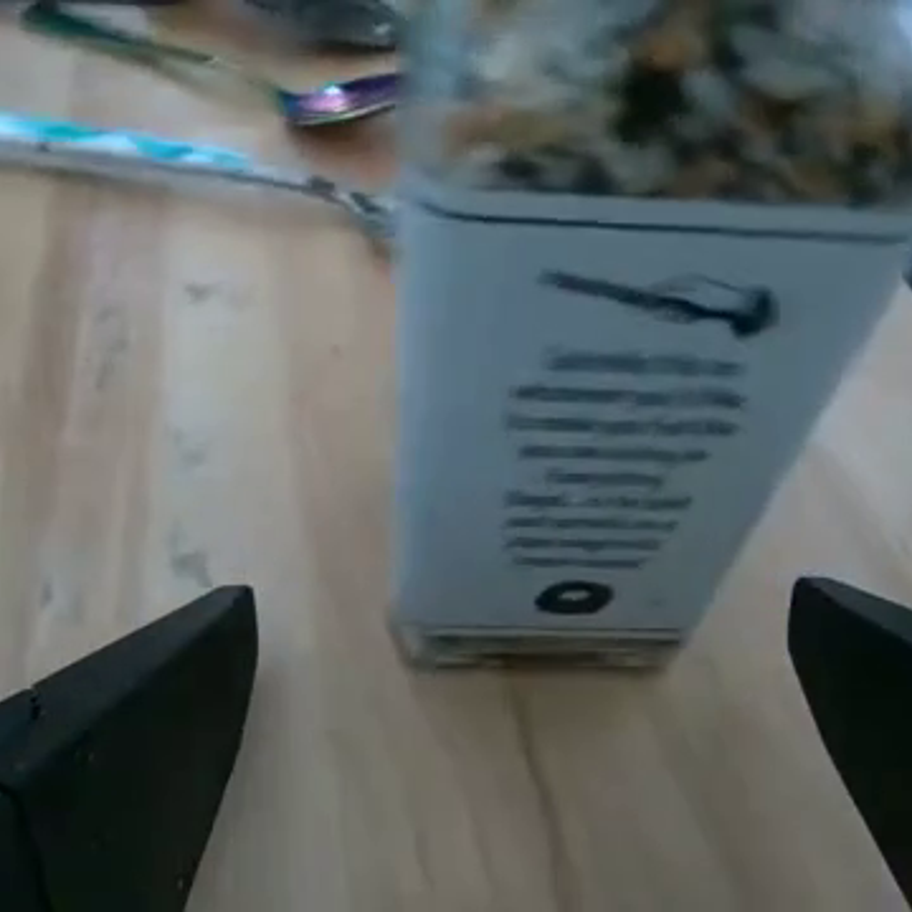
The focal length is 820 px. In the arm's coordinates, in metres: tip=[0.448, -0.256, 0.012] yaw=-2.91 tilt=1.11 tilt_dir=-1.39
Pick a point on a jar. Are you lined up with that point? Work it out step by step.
Jar: at (639, 355)
Going straight down, the gripper lands at: (518, 608)
Gap right in the picture ≈ 0.001 m
Gap up in the picture ≈ -0.009 m, ignoring height (the point only appears above the landing spot because of the viewpoint)
Picture right, in the arm's axes = (cos(yaw), sin(yaw)) = (cos(-2.91), sin(-2.91)) = (-0.973, -0.230)
Picture up, in the arm's axes = (-sin(yaw), cos(yaw)) = (0.230, -0.973)
Move = gap right * picture right + gap up * picture up = 0.001 * (-0.973, -0.230) + (-0.009) * (0.230, -0.973) = (-0.003, 0.009) m
Goal = tip + move = (0.448, -0.256) + (-0.003, 0.009) = (0.445, -0.247) m
Length of the move = sqrt((-0.003)^2 + 0.009^2) = 0.009 m
Lined up (within 0.02 m)? 0.009 < 0.02, so yes
